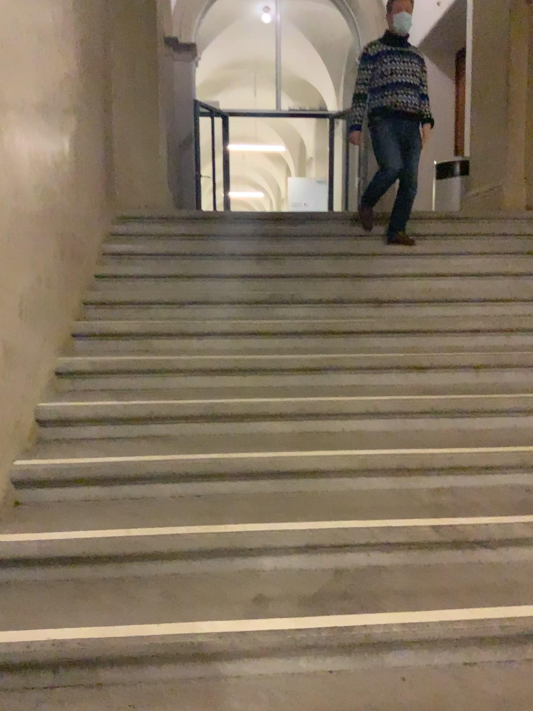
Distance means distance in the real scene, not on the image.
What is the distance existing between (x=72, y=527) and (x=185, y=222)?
10.1 ft

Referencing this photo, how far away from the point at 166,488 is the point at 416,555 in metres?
0.94

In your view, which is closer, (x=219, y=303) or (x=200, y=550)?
(x=200, y=550)

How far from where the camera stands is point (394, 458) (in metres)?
2.40

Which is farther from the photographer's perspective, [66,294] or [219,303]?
[219,303]

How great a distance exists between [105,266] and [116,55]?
1.73m

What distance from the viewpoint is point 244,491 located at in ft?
7.35

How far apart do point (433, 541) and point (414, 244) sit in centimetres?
266

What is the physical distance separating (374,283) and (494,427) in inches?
53.7

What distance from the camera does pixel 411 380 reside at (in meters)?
2.81

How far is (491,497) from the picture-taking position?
2.21 metres

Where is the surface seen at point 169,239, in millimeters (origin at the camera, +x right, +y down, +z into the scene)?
(-693, -786, 4258)

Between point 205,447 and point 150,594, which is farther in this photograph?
point 205,447

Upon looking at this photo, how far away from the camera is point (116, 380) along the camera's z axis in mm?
2787

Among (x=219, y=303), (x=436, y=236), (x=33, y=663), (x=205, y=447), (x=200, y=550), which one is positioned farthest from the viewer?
(x=436, y=236)

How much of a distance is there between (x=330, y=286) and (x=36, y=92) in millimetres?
1899

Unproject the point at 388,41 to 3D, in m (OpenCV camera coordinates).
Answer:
(0.84, -2.08, 4.01)

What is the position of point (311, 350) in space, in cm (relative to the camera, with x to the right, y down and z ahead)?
(24, 1, 305)

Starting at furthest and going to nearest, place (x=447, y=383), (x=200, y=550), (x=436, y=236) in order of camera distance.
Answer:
(x=436, y=236) → (x=447, y=383) → (x=200, y=550)

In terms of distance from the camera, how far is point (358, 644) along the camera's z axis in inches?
67.2

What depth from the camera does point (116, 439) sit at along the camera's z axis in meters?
2.45

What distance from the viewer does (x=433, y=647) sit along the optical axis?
175 cm

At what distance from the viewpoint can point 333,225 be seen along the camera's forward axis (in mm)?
4609
